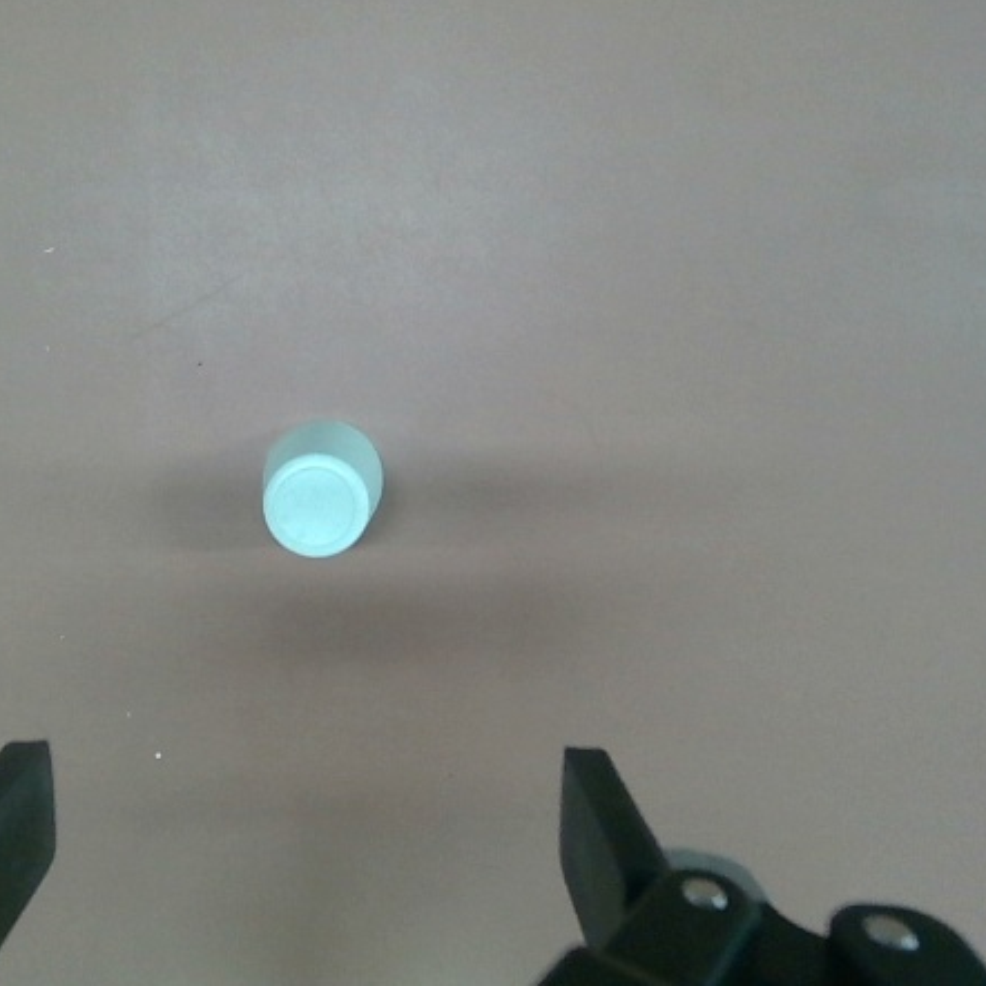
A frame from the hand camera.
Input: how far the pale mint cup at <322, 494> from gripper fingers
Give it in inches. Return JSON.
Output: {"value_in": 11.5}
